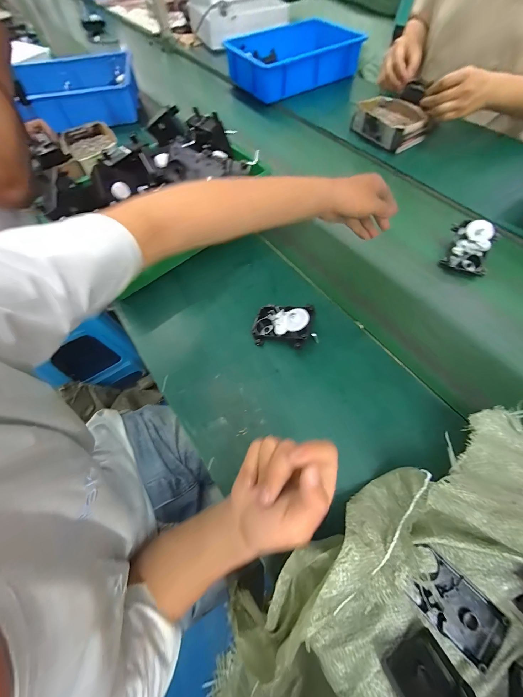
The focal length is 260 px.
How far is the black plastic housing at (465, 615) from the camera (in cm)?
28.0
